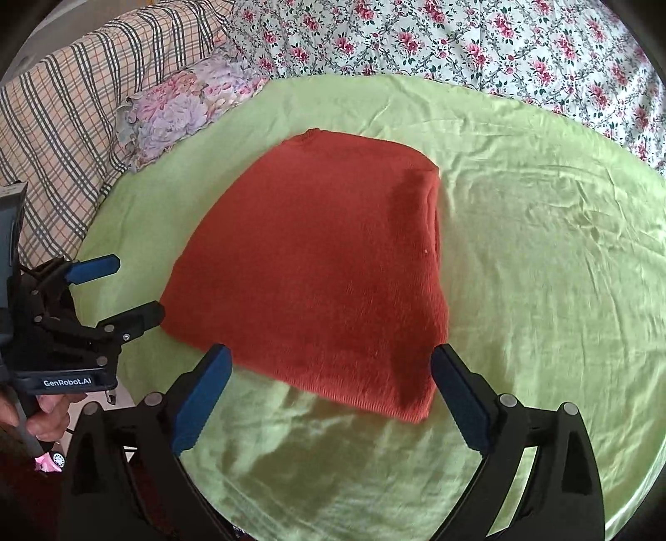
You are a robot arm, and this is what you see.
Relative to the camera, the floral pillow seen at (183, 104) sits at a depth of 49 centimetres.
Measured from the camera, the farther of the point at (366, 145) and the point at (211, 215) is the point at (366, 145).
In camera coordinates, the point at (259, 347) has a depth of 16 centimetres.
The estimated depth of the point at (292, 318) from the camera is 16 centimetres.
